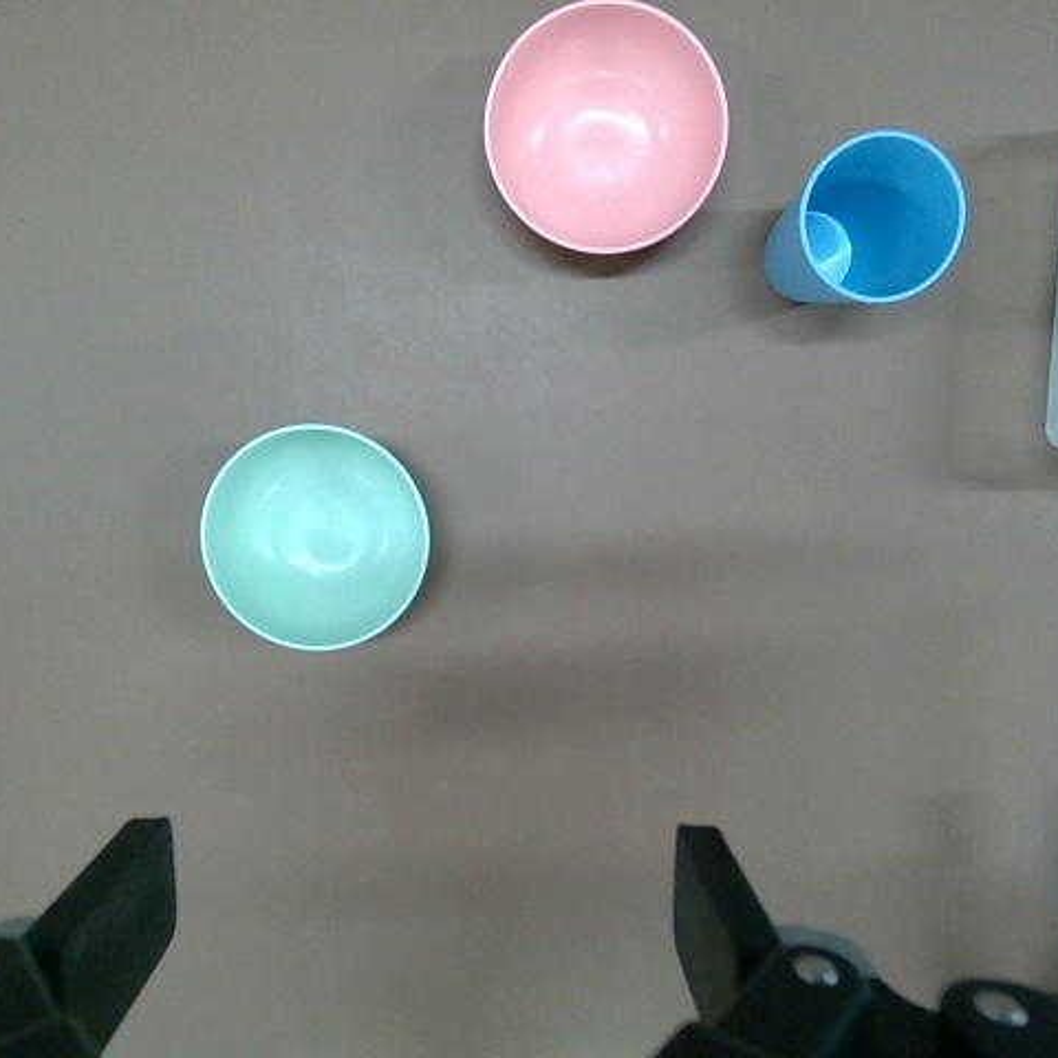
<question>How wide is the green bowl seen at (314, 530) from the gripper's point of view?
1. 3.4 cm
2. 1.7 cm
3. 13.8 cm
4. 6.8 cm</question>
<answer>3</answer>
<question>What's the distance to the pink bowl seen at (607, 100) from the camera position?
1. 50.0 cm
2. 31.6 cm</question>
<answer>1</answer>
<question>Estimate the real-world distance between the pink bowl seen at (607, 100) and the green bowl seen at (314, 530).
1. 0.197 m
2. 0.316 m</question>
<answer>2</answer>
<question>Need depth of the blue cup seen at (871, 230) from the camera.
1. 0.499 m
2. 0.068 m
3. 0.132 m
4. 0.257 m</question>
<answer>1</answer>
